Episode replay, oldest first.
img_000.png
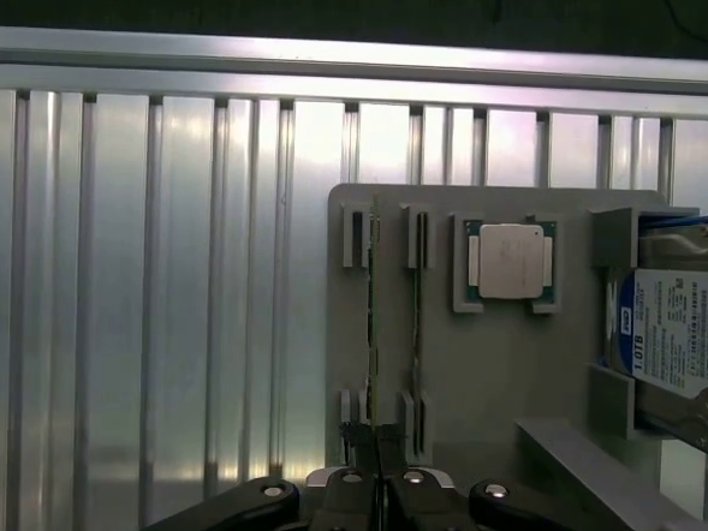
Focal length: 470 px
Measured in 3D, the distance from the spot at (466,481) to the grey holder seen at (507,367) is 2.9 in.
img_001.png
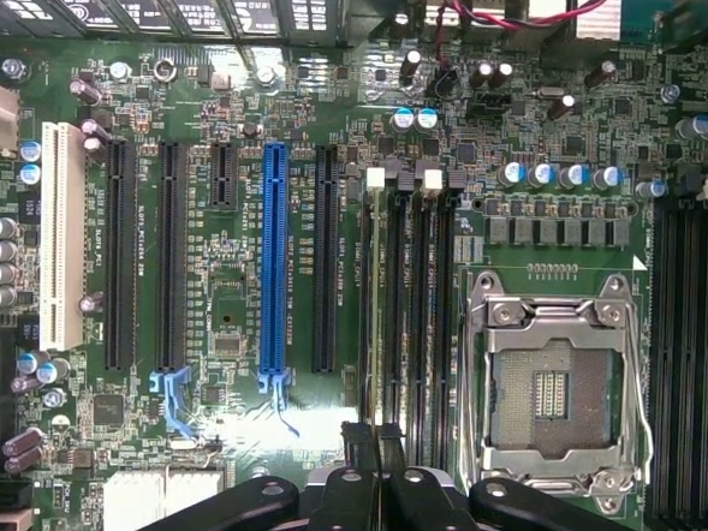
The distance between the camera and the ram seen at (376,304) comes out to 7.6 in.
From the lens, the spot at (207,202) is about 7.6 in away.
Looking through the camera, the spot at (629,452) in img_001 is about 7.9 in away.
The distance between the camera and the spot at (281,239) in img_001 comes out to 7.5 in.
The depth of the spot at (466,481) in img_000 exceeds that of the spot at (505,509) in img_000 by 7.6 in.
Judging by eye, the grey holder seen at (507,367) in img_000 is 11.3 in from the camera.
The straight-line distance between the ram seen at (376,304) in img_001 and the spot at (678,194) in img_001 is 5.2 in.
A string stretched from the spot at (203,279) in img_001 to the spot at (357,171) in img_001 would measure 3.0 in.
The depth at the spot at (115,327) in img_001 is 7.4 in.
